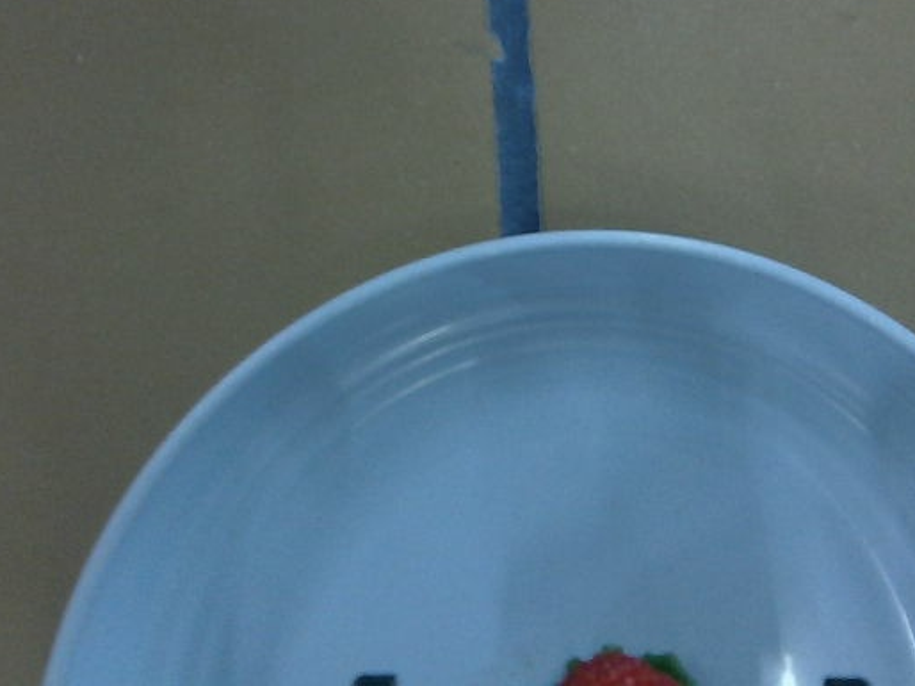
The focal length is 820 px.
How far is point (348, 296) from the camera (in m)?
0.157
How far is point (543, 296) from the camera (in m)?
0.169
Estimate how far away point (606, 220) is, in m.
0.185
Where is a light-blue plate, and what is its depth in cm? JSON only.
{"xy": [538, 449], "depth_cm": 17.6}
